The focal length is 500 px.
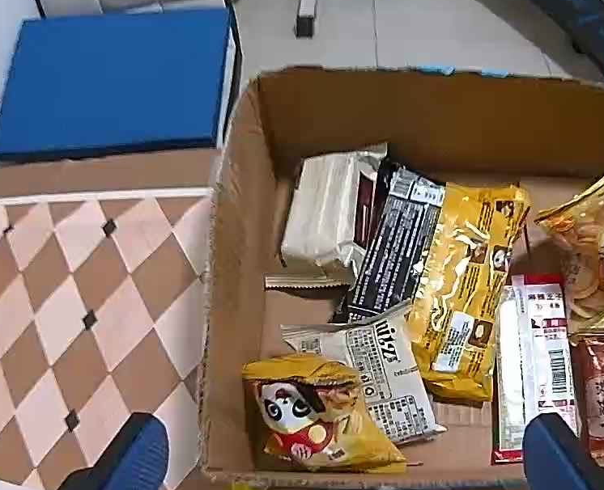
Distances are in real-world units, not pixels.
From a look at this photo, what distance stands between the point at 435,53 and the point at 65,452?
1539 mm

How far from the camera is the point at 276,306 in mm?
352

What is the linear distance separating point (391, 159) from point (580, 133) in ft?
0.492

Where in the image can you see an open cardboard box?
[235,247]

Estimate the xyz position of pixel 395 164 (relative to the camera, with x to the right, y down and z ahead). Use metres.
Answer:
(0.069, -0.061, 0.366)

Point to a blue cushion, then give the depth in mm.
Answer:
[113,82], 796 mm

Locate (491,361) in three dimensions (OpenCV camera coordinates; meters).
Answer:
(0.119, 0.073, 0.294)

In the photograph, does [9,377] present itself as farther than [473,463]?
Yes

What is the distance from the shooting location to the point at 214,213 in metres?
0.270

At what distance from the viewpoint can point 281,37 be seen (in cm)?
159.8

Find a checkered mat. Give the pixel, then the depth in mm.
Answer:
(40, 312), 378 mm

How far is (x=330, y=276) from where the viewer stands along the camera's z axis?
332 mm

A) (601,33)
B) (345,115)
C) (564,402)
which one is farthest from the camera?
(601,33)

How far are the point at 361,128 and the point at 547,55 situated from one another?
4.887 feet

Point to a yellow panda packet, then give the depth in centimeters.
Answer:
(316,417), 24.7 centimeters

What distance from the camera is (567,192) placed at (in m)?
0.374

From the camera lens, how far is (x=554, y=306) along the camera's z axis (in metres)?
0.322

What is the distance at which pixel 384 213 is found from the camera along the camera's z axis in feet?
1.105

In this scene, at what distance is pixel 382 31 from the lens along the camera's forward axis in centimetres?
157.4

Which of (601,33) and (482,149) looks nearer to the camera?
(482,149)

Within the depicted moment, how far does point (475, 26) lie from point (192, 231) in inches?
61.43
